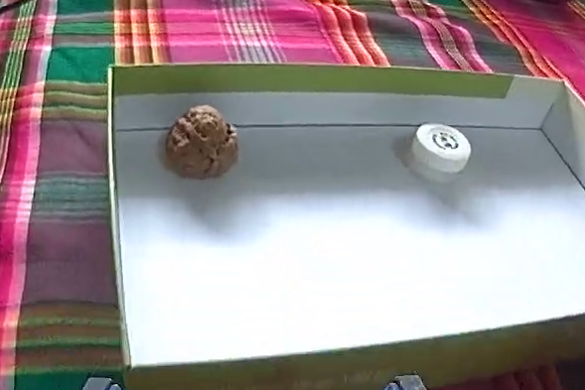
If the walnut were pushed directly away from the white cap at (442, 150), would it move to the right or left in the image?
(A) right
(B) left
Answer: B
After mirroring the image horizontally, which of the two has the larger x coordinate, the walnut or the white cap at (442, 150)?
(A) the white cap
(B) the walnut
Answer: B
